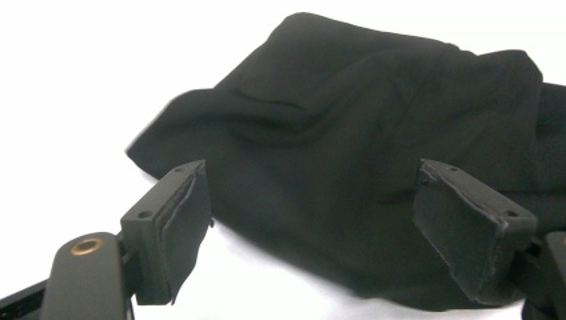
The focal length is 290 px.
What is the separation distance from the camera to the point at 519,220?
0.06 meters

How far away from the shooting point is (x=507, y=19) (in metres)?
0.27

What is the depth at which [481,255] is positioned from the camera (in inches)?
2.71

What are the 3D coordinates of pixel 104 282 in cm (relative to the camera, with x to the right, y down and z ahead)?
(-3.3, 2.3, 5.3)

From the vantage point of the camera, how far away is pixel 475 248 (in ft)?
0.23

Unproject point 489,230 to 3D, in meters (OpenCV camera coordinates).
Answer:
(0.048, 0.016, 0.067)

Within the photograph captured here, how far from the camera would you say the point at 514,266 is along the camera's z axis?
0.214ft

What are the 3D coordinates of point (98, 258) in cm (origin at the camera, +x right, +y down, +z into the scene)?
(-3.8, 2.0, 5.9)

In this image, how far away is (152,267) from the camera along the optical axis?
0.07m

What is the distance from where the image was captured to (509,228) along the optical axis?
0.210 feet

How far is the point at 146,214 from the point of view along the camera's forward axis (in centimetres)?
6.7

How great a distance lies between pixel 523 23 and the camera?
266 mm
